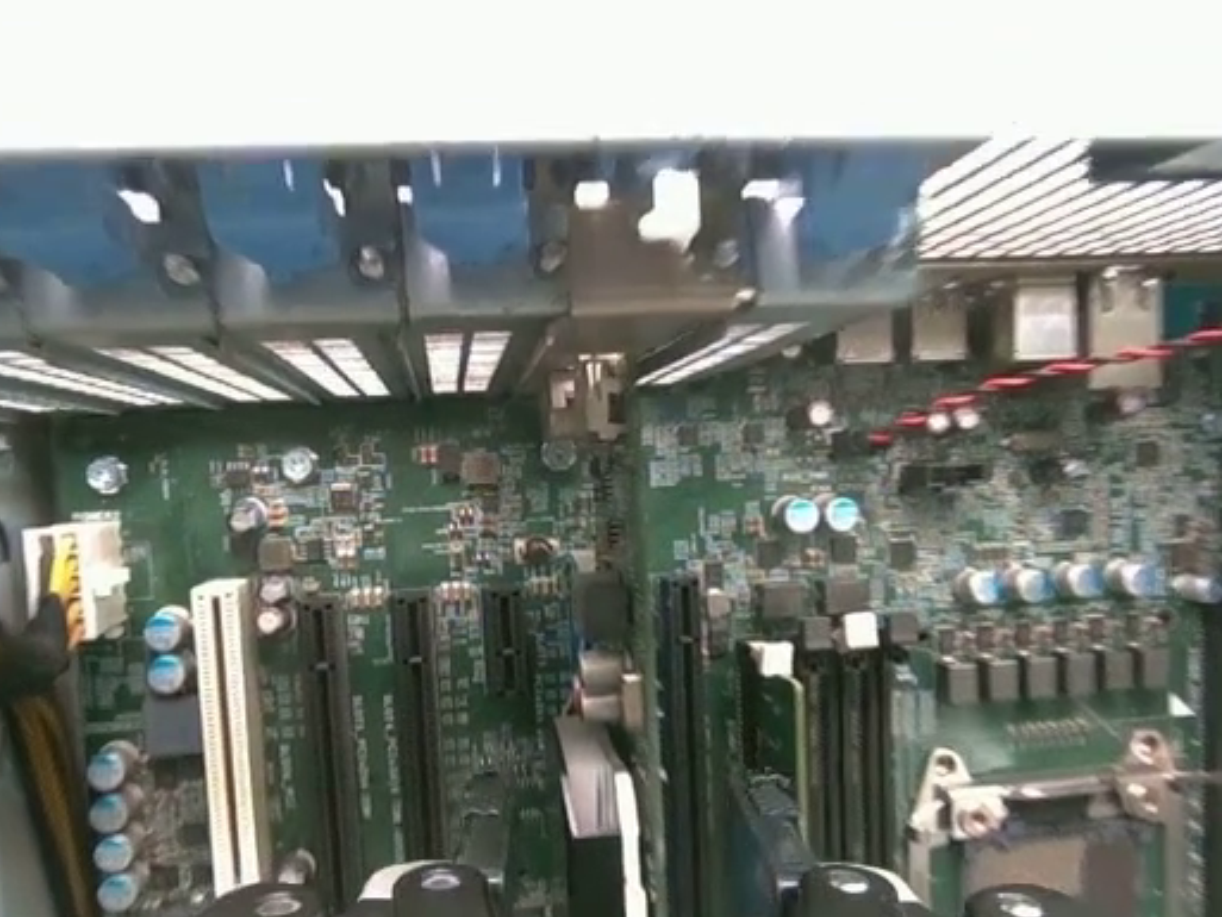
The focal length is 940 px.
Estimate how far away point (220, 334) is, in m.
0.108
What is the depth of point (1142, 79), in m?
0.071
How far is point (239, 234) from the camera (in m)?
0.093
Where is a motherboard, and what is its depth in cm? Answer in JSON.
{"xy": [873, 610], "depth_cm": 22.3}
